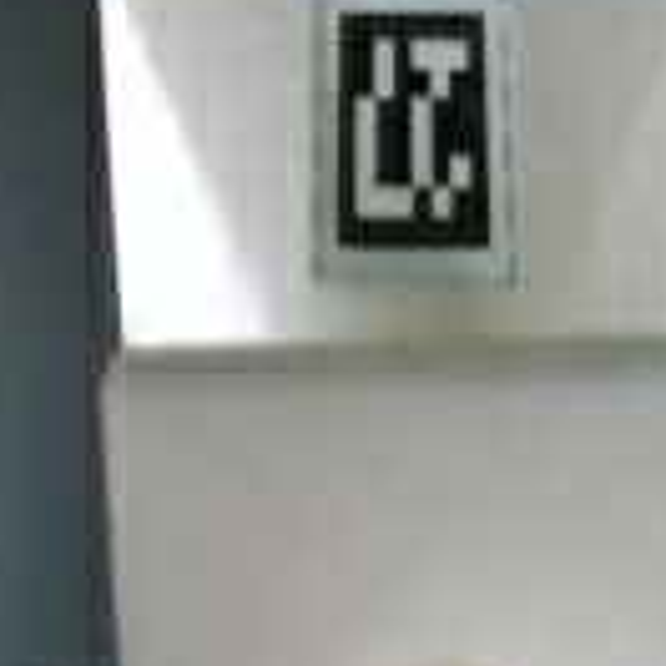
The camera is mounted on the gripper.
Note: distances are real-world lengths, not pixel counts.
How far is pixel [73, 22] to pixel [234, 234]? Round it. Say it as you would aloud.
four centimetres
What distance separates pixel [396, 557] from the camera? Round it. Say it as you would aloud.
seven centimetres
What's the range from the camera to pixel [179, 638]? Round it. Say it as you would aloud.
seven centimetres
